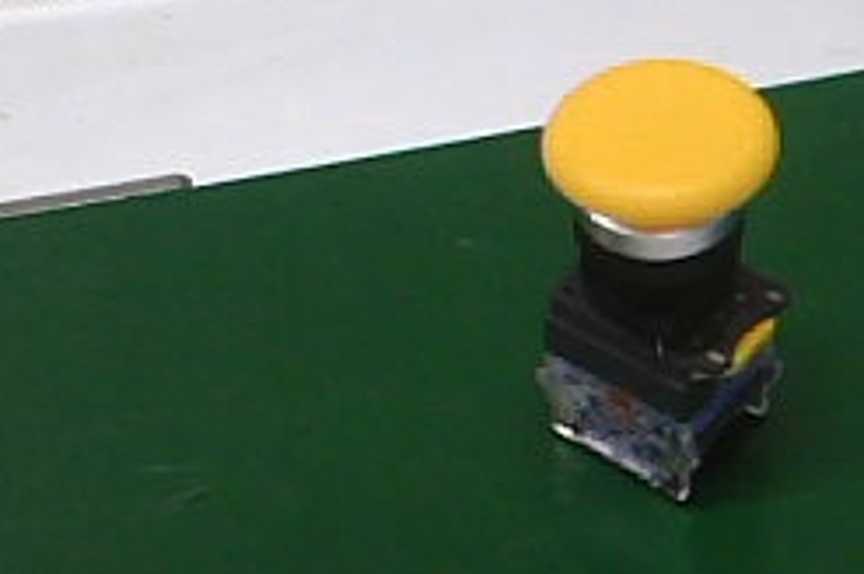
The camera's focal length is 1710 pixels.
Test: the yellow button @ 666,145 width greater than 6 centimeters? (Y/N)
N

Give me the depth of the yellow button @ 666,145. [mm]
approx. 265 millimeters

